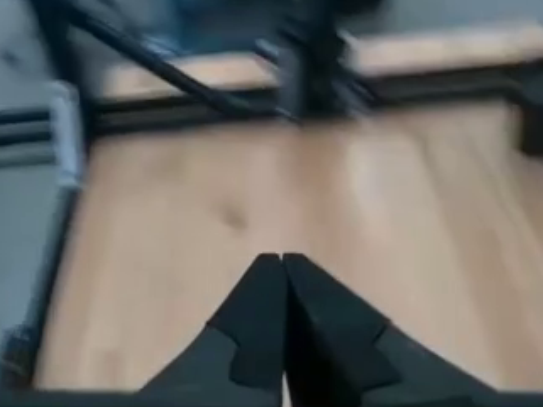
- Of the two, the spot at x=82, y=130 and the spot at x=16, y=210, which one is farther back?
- the spot at x=16, y=210
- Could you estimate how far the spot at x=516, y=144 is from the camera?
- 0.758 m
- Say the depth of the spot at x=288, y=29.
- 0.764 m
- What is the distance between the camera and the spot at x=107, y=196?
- 0.758 m
